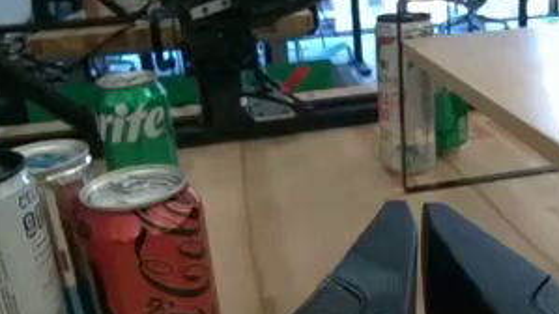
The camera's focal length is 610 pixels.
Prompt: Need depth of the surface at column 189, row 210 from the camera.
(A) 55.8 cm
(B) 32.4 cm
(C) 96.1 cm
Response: (B) 32.4 cm

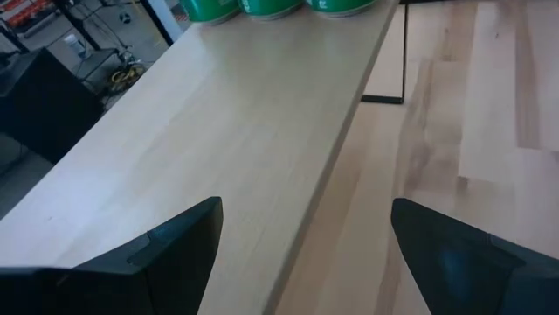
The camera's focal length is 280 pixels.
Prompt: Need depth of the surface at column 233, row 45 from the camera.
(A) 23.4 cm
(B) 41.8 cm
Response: (A) 23.4 cm

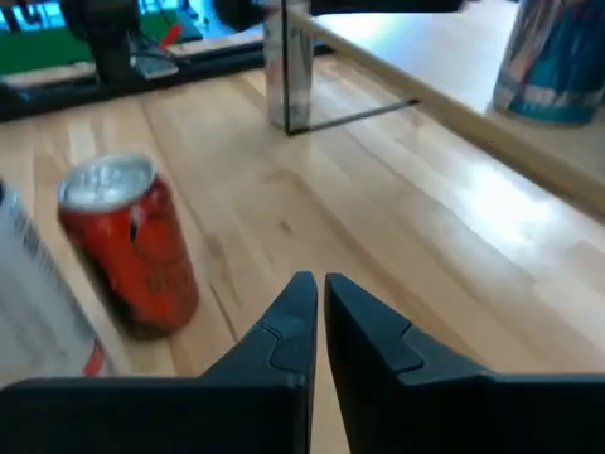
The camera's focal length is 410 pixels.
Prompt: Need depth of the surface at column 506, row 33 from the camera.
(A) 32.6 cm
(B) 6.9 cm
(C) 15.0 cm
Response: (A) 32.6 cm

